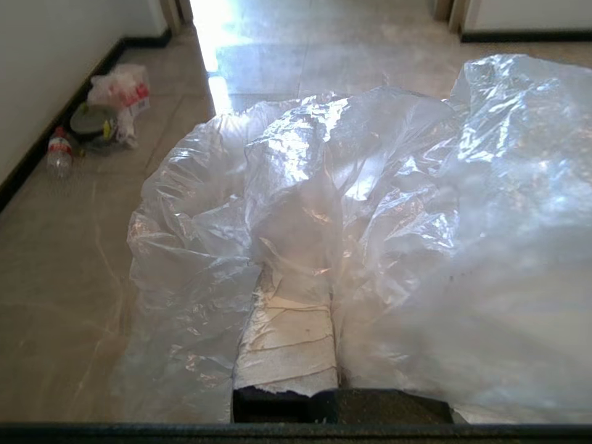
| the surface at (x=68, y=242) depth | 99 cm. |
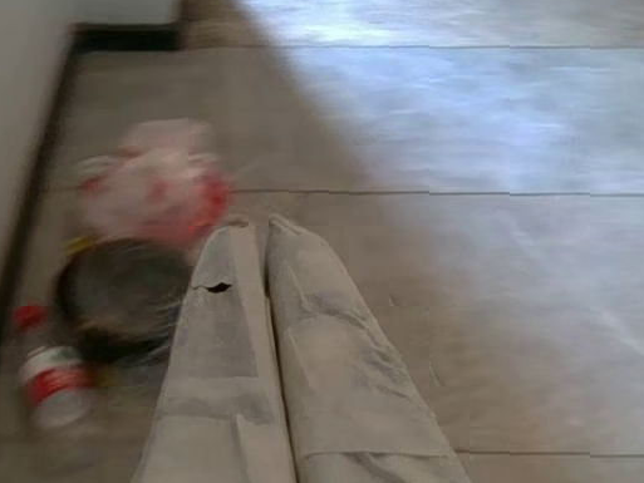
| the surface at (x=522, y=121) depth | 132 cm. |
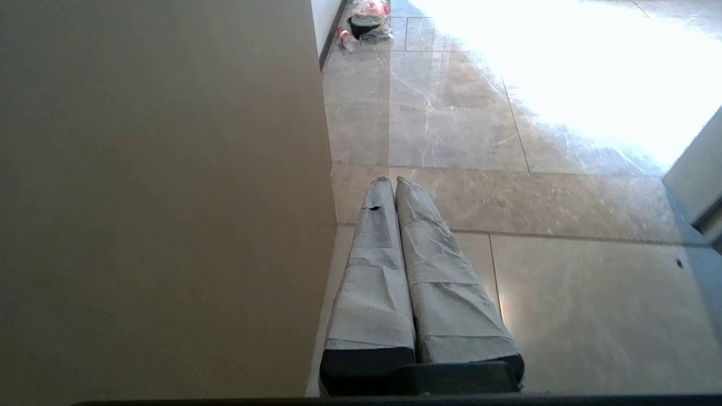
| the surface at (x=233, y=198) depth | 37 cm. |
